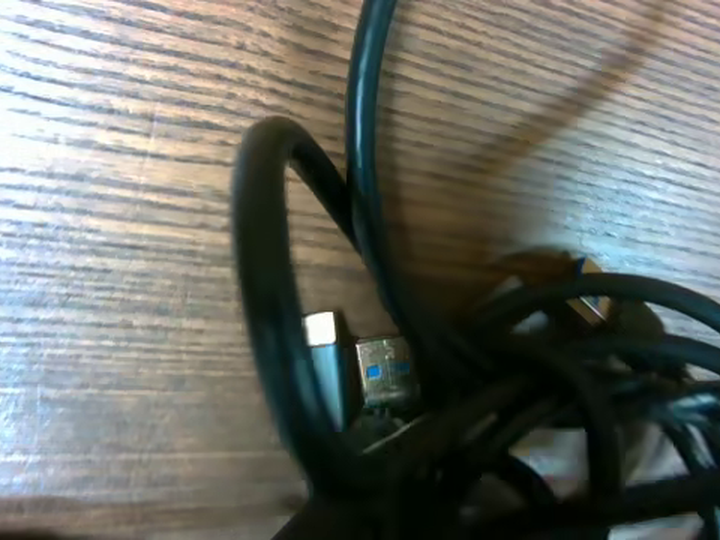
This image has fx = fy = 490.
Q: What is the distance between the surface at column 396, row 231 and the surface at column 332, row 285, measured point to point?
A: I get 2 centimeters.
Q: is the surface at column 191, row 63 further away than 6 centimeters from cam
Reply YES or NO.
A: YES
Q: please estimate depth for the surface at column 369, row 245
A: 10 centimeters.
Q: How much distance separates the camera from the surface at column 344, row 249?
A: Approximately 10 centimeters.
Q: Please estimate how far the surface at column 191, row 63 lies from the surface at column 369, row 245.
A: About 4 centimeters apart.
Q: Compute the depth of the surface at column 59, row 281 in camera coordinates.
A: It's about 9 centimeters away.
Q: Let me know whether the surface at column 312, row 47 is farther from the camera than 5 centimeters. Reply YES or NO.
A: YES
Q: Is the surface at column 396, row 231 less than 8 centimeters from the camera? Reply YES or NO.
A: NO
